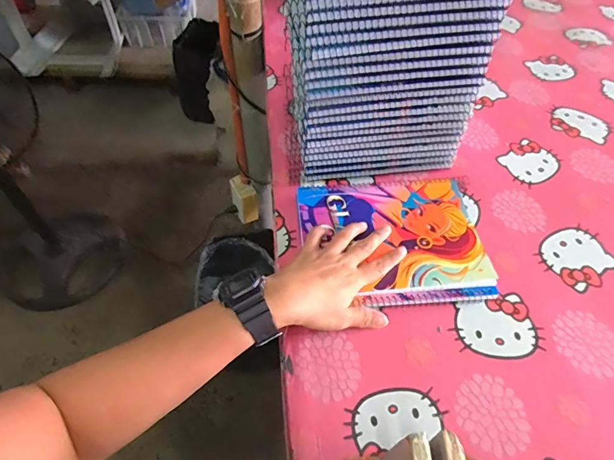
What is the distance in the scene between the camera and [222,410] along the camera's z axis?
129.9 cm

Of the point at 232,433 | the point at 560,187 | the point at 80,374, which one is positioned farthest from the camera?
the point at 232,433

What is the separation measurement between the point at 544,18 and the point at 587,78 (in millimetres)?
220

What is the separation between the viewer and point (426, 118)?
0.468 metres

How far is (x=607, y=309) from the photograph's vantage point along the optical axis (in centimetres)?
42.1

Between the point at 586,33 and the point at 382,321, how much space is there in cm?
76.1

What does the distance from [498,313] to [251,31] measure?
2.056 feet

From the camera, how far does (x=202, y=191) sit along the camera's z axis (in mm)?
1819

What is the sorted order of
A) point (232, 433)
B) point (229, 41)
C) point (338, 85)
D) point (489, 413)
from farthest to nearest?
point (232, 433) > point (229, 41) > point (338, 85) > point (489, 413)

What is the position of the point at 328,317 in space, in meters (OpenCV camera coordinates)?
(0.020, 0.080, 0.366)

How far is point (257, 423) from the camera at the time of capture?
129.2 cm

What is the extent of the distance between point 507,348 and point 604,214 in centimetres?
24.3

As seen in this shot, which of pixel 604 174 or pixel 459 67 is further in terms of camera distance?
pixel 604 174

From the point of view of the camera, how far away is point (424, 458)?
236 millimetres

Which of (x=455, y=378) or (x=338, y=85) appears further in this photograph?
(x=338, y=85)

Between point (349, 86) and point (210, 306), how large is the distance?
0.264 m

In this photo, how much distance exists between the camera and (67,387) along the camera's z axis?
309 mm

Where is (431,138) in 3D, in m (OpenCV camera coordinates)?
(0.155, -0.113, 0.496)

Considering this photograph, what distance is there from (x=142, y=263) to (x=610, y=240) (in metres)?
1.336

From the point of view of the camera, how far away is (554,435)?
0.349 m

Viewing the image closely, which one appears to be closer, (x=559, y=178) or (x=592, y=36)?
(x=559, y=178)

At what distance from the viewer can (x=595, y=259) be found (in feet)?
1.506

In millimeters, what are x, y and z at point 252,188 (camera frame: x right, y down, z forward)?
(-147, -111, 1074)
